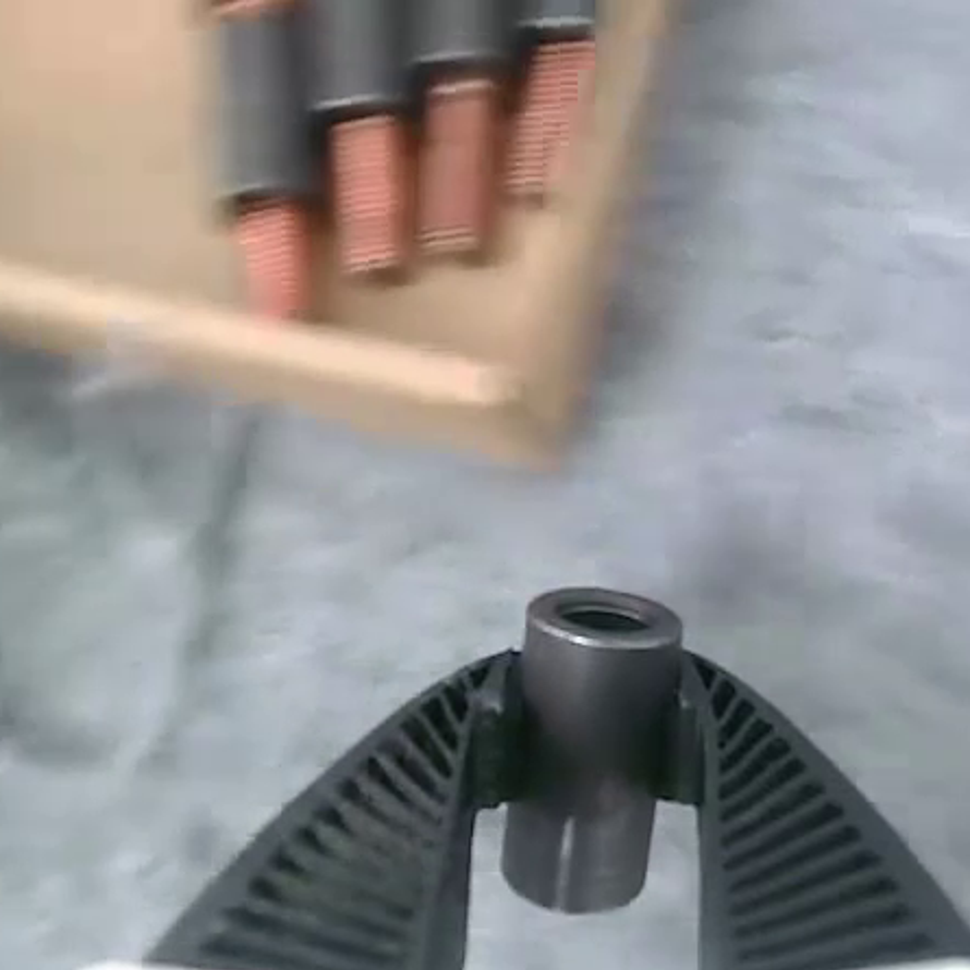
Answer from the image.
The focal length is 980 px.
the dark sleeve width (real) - 18 mm
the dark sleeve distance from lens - 114 mm
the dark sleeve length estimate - 40 mm
